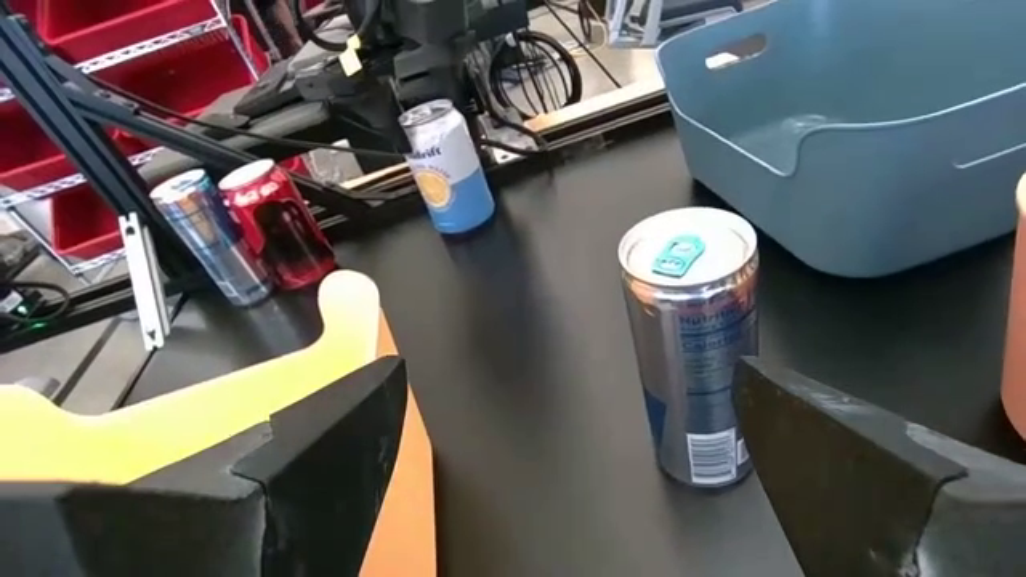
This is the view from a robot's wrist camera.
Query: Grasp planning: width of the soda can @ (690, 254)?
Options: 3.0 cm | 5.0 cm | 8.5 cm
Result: 5.0 cm
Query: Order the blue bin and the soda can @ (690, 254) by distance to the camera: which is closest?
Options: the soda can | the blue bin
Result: the soda can
